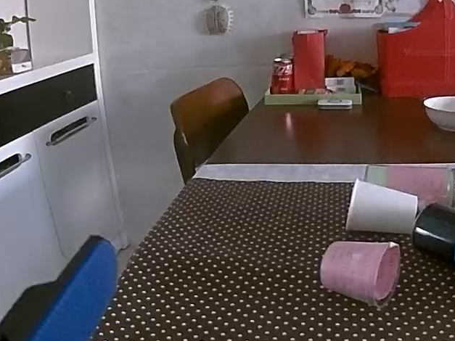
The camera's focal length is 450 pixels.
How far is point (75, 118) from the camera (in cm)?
152.2
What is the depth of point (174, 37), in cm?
163.8
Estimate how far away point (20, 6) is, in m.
1.606
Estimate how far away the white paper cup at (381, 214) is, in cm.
60.0
